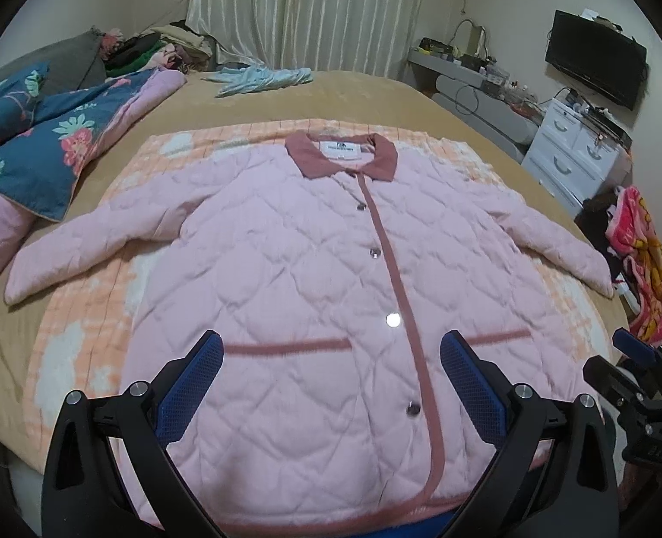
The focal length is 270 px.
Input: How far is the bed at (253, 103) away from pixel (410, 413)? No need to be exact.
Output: around 98cm
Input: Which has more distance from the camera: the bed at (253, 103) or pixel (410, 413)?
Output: the bed at (253, 103)
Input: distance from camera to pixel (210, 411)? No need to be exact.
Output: around 19cm
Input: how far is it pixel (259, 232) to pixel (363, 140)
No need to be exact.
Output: around 38cm
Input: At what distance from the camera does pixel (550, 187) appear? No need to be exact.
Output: around 108cm
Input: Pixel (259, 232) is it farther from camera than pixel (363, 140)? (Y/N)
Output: N
